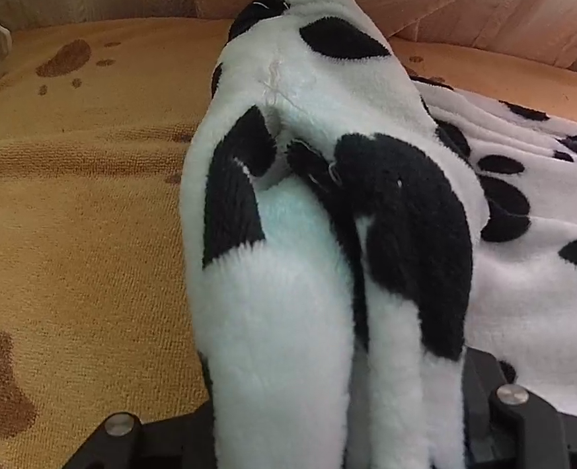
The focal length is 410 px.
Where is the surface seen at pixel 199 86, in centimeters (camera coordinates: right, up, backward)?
(-5.6, 8.6, -22.5)

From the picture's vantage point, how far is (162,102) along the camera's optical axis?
0.21 metres

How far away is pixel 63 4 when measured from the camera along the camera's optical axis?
0.818ft

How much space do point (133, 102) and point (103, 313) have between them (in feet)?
0.42

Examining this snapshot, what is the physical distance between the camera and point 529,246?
0.431 ft

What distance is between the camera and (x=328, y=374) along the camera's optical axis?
6.7cm

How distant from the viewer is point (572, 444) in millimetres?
59

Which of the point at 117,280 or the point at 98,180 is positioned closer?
the point at 117,280

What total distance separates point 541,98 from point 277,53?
0.28 m

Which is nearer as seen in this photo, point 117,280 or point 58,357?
point 58,357

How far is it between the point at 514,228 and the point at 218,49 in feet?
0.71

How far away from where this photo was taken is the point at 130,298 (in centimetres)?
14.7

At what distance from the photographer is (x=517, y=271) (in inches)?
4.97

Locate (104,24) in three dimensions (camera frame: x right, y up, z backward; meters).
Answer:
(-0.152, 0.156, -0.262)

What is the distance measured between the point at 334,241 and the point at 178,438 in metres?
0.06

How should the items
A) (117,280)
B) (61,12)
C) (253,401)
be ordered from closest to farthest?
(253,401)
(117,280)
(61,12)

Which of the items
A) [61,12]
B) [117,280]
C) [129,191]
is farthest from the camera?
[61,12]

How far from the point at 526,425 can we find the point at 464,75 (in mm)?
277

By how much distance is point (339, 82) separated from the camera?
9.7 centimetres

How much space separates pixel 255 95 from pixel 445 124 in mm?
121

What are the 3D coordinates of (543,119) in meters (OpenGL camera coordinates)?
(0.158, 0.073, -0.211)

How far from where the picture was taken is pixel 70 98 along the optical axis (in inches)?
8.41

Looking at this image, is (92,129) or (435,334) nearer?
(435,334)
